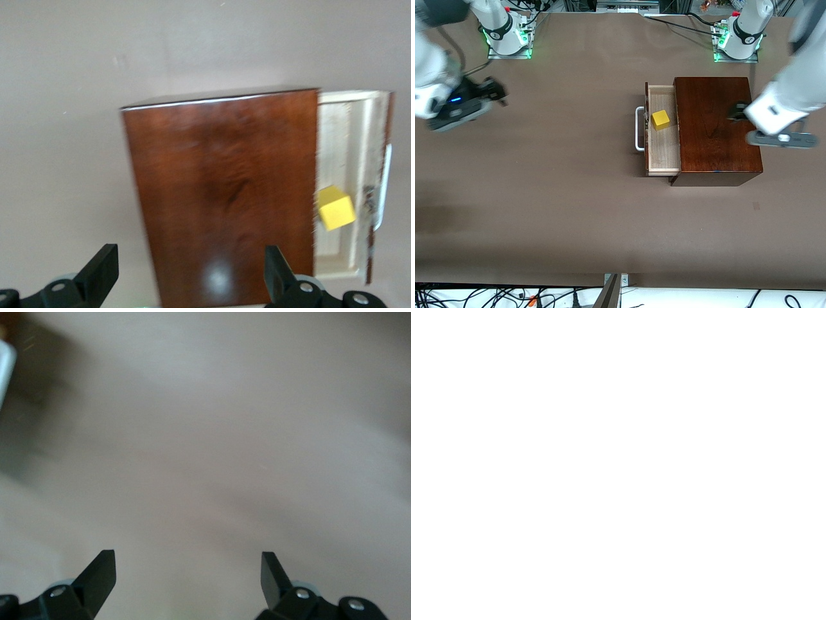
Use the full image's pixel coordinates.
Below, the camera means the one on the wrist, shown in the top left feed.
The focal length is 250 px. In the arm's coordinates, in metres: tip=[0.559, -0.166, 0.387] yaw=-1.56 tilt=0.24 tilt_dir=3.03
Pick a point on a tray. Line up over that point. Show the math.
Tray: at (337, 154)
Where the gripper would land: (203, 159)
Error right in the picture: about 0.240 m
Error up in the picture: about -0.035 m (as if seen from straight overhead; perspective puts the point's pixel above the landing spot)
Picture right, in the arm's axes = (cos(yaw), sin(yaw)) = (cos(-1.56), sin(-1.56)) = (0.011, -1.000)
Picture up, in the arm's axes = (-sin(yaw), cos(yaw)) = (1.000, 0.011)
Move = error right * picture right + error up * picture up = 0.240 * (0.011, -1.000) + (-0.035) * (1.000, 0.011) = (-0.032, -0.240) m
Target = tip + move = (0.559, -0.166) + (-0.032, -0.240) = (0.527, -0.406) m
Distance to move = sqrt((-0.032)^2 + (-0.240)^2) = 0.242 m
Lined up before the move (within 0.02 m)? 0.242 >= 0.02, so no
